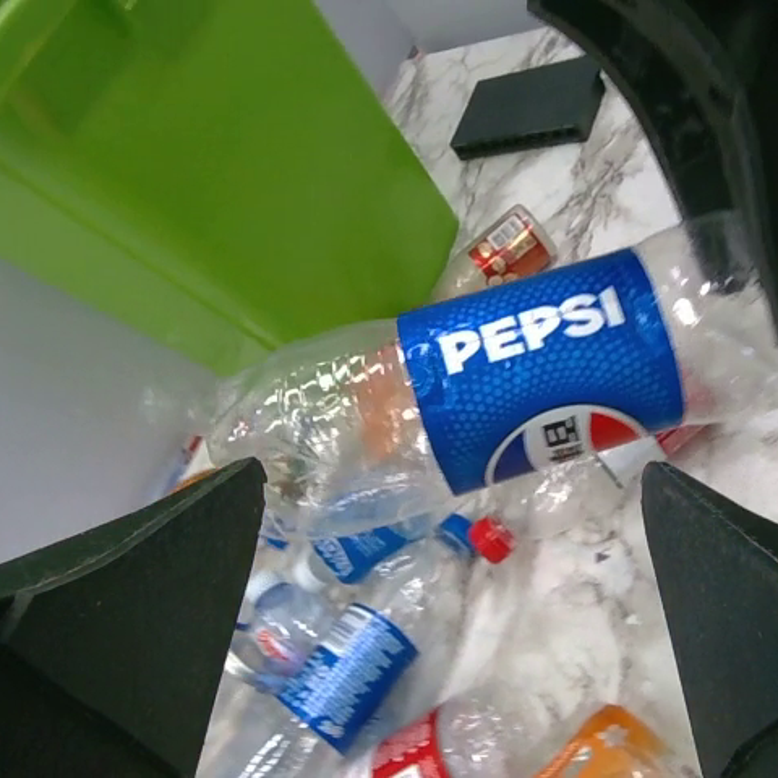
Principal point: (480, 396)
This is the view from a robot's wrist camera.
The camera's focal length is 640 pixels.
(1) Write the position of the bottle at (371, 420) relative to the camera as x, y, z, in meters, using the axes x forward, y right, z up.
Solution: (0.189, -0.032, -0.007)
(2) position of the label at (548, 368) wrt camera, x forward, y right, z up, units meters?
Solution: (0.182, 0.019, 0.008)
